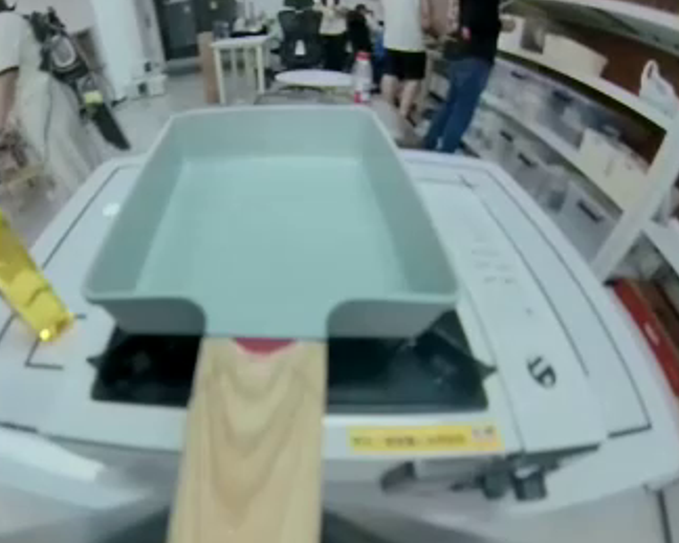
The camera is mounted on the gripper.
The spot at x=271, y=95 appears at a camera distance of 1.27 m.
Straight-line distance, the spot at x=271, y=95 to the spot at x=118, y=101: 4.92 m.
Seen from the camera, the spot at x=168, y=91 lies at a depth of 4.39 m.
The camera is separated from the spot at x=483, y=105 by 2.72 m.
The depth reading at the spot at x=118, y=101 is 4.26 m.
